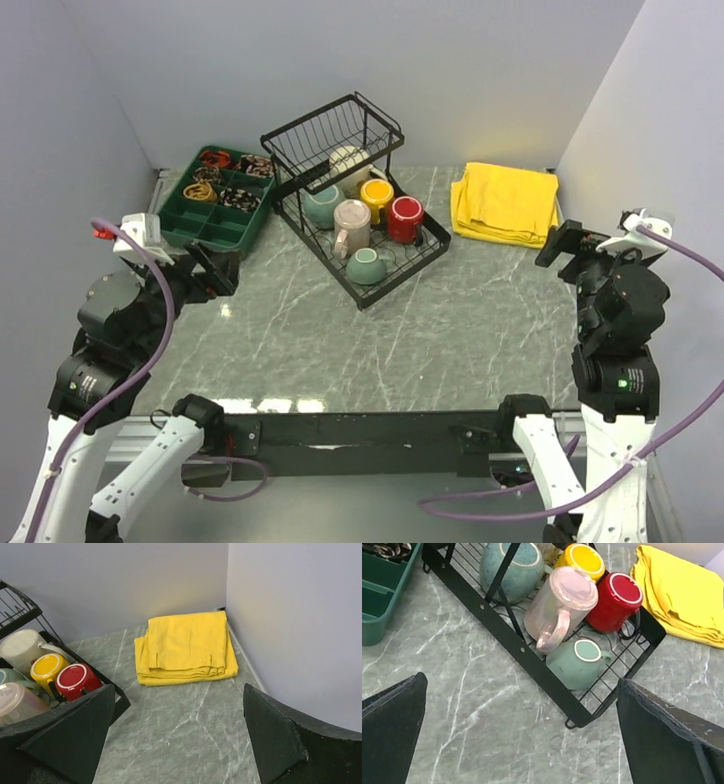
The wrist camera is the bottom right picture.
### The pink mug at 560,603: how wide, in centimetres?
8.1 centimetres

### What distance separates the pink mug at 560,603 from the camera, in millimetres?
508 millimetres

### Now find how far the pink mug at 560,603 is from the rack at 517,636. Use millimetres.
81 millimetres

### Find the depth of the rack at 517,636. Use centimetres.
51.9 centimetres

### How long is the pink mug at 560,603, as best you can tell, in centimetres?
13.9 centimetres

